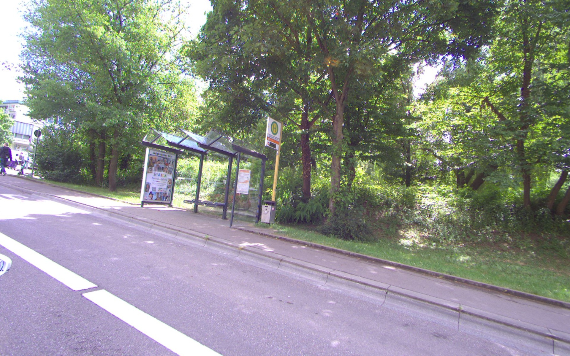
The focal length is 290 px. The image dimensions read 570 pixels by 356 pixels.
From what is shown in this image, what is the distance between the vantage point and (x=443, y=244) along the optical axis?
1007cm

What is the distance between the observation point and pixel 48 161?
18782mm

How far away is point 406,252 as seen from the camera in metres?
8.89

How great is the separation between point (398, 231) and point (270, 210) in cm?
519

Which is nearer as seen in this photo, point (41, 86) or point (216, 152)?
point (216, 152)

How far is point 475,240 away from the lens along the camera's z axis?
10.0 meters

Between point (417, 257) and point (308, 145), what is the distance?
23.8 ft

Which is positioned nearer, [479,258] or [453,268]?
[453,268]

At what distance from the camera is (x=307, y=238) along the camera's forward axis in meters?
8.03

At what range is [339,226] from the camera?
31.1 ft

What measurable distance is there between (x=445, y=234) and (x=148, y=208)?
10.9 m

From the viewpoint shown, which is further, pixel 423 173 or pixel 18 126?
pixel 18 126

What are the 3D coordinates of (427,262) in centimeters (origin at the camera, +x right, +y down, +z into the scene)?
(341, 178, 708)

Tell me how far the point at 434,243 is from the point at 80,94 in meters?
16.8

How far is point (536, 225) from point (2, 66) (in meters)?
22.5

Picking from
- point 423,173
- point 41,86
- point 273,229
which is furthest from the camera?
point 423,173

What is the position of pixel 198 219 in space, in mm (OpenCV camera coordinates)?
(-2944, 1090, 9826)

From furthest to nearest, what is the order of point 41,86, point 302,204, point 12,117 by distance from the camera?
point 12,117
point 41,86
point 302,204

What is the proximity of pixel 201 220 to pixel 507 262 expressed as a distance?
9.30 metres

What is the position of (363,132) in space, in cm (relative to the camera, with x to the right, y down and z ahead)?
(333, -224, 1265)

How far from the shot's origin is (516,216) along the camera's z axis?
1103 cm

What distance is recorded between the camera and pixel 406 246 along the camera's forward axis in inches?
387

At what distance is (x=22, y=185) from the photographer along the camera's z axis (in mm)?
13554
